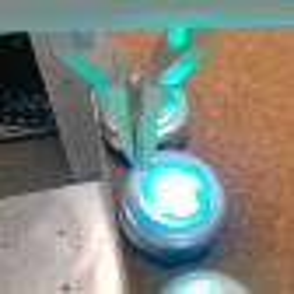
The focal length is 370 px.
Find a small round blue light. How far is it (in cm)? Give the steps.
Position in the image: (173, 194)
Edges: (141, 194), (208, 194)
Apparent size = 208 - 141 = 67 px
True size ~ 4.0 cm
Depth = focal length * true size / apparent size = 370 * 4.0 / 67 = 22.1 cm
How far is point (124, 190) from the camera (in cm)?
22.5
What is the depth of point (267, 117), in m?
0.309
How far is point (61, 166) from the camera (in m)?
1.846
